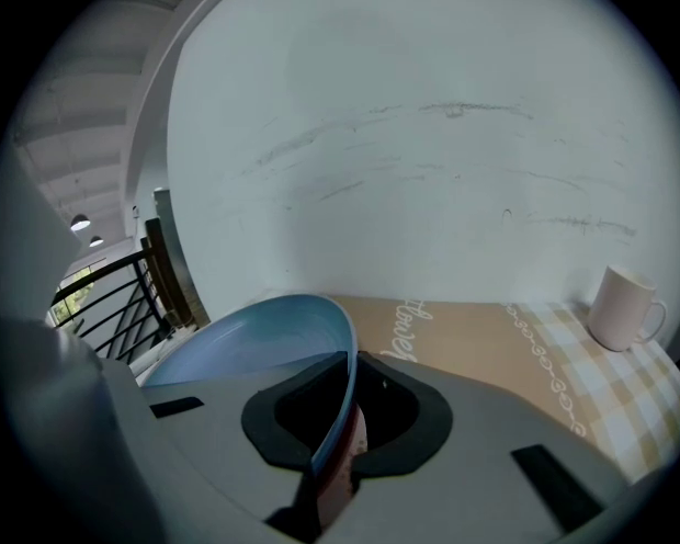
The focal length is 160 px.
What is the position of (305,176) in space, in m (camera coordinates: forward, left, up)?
(0.260, 0.061, 0.165)

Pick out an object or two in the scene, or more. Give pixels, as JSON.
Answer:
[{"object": "white mug", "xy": [625, 307]}]

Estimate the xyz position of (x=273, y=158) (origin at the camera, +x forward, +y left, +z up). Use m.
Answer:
(0.271, 0.129, 0.216)

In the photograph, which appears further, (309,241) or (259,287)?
(259,287)

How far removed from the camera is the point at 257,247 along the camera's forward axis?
14.56 inches

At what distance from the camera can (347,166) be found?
22.8 centimetres

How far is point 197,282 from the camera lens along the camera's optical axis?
2.063 ft

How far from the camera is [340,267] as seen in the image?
295 millimetres

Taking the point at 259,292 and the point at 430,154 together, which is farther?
the point at 259,292

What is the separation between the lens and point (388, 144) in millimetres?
192

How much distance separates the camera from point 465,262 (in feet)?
0.67

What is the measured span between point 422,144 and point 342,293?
0.28 metres

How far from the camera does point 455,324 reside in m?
0.18

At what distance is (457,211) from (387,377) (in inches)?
8.84

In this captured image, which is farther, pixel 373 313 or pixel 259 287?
pixel 259 287

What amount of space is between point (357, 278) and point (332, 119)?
0.27 metres

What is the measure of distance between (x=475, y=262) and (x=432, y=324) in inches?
4.38

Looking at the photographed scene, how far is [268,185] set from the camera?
0.30 metres
